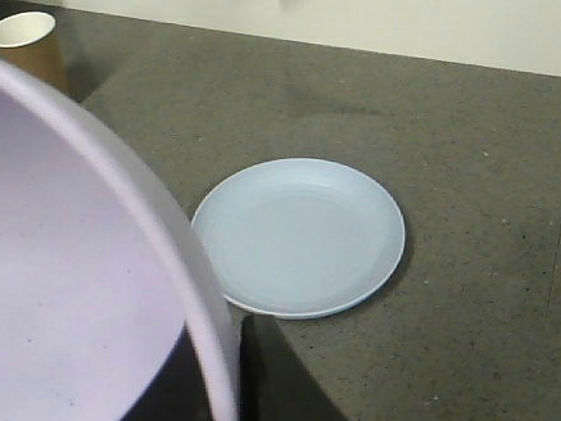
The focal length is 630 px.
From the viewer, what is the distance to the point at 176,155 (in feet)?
2.627

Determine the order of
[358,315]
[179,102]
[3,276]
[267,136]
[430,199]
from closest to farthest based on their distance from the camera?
1. [3,276]
2. [358,315]
3. [430,199]
4. [267,136]
5. [179,102]

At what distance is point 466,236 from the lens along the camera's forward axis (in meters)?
0.673

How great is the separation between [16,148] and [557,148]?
0.735m

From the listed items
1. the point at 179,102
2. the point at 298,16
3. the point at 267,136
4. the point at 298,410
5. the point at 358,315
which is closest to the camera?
the point at 298,410

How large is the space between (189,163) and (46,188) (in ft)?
2.148

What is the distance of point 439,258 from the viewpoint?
654 millimetres

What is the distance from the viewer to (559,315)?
1.970 feet

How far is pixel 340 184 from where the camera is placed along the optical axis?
2.347 ft

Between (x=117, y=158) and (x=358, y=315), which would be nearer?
(x=117, y=158)

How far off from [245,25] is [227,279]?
20.37 inches

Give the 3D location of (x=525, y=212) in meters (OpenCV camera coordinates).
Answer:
(0.254, 0.002, 0.694)

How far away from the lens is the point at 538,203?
703mm

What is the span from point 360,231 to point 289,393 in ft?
1.942

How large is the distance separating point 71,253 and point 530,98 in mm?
793

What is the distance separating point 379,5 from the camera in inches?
35.34

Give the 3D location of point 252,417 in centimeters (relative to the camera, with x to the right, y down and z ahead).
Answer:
(-0.4, 2.9, 9.1)

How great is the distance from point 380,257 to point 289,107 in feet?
0.987

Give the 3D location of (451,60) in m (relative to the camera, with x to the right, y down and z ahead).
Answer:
(0.235, -0.208, 0.910)

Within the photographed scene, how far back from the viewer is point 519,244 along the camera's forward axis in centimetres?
66.3

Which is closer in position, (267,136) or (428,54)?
(267,136)

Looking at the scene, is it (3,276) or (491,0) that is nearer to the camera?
(3,276)

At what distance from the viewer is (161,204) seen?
100 mm
